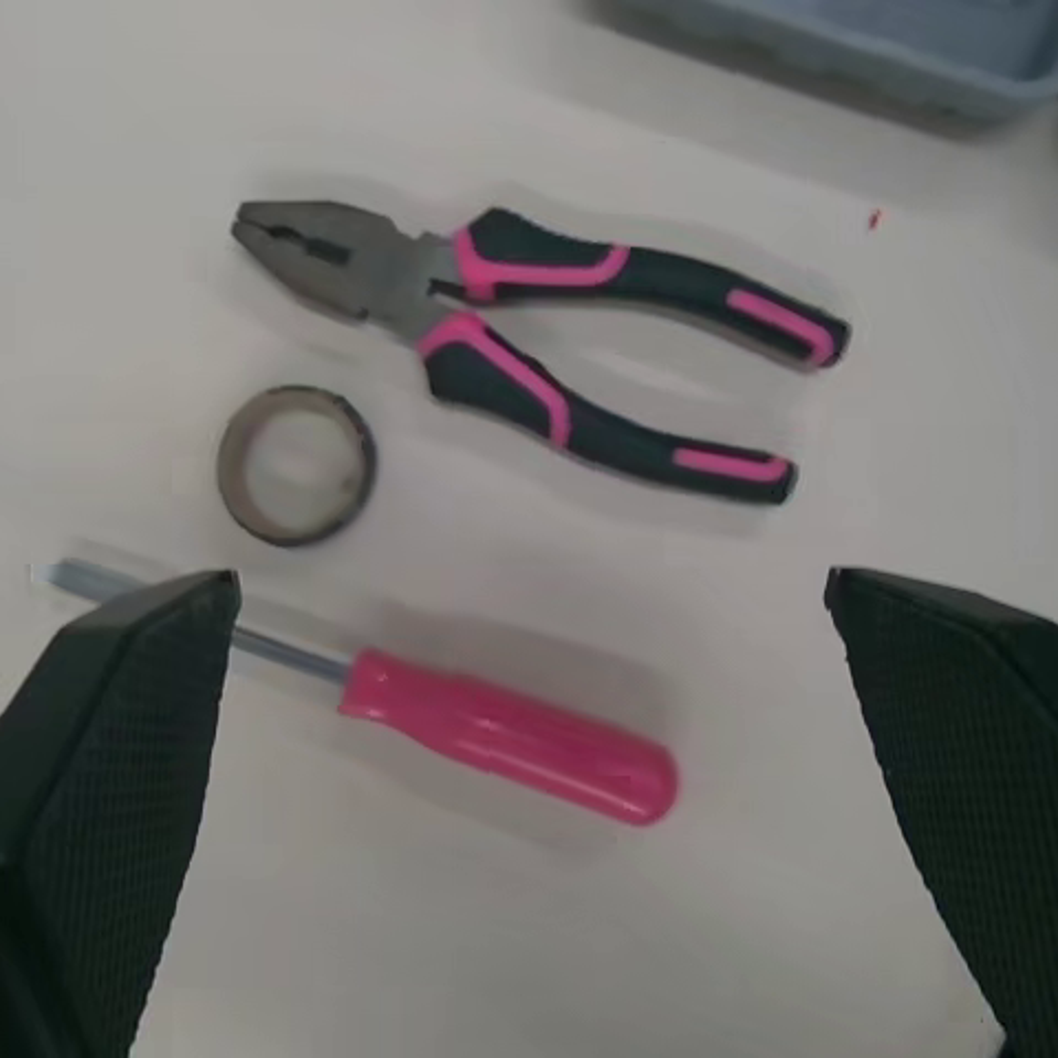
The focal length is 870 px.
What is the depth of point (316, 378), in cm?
22.3
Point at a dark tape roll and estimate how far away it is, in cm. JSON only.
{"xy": [281, 402], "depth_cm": 22.2}
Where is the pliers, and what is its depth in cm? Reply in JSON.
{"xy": [338, 254], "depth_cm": 20.9}
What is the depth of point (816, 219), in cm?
21.0
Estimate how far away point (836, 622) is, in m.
0.101
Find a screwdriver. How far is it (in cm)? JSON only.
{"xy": [598, 765], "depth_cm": 20.1}
